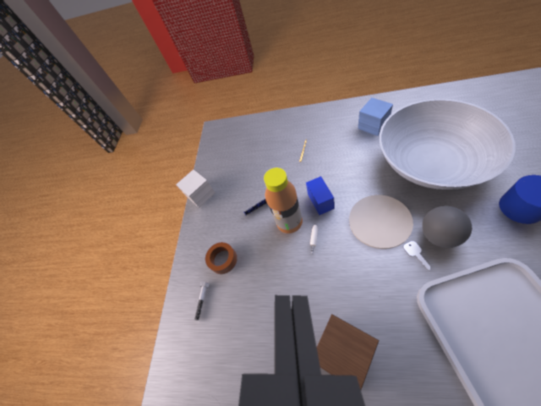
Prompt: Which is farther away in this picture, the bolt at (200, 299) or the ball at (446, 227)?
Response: the bolt

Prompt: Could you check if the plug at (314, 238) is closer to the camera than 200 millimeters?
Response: no

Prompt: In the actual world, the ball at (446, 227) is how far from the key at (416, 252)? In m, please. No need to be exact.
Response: 0.06 meters

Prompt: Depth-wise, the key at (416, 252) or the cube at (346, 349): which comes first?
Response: the cube

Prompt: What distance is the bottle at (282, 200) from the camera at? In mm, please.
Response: 354 millimeters

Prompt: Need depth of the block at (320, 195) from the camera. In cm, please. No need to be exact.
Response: 41 centimeters

